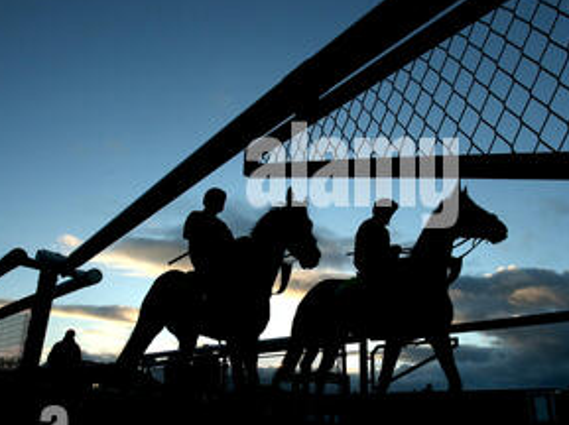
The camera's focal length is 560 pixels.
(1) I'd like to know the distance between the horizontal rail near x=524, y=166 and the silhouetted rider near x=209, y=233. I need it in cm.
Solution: Approximately 378.2 cm.
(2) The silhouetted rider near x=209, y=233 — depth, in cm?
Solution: Approximately 499.1 cm.
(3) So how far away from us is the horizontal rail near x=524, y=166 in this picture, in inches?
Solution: Approximately 66.5 in.
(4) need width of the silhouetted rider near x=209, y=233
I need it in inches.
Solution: Approximately 18.3 in.
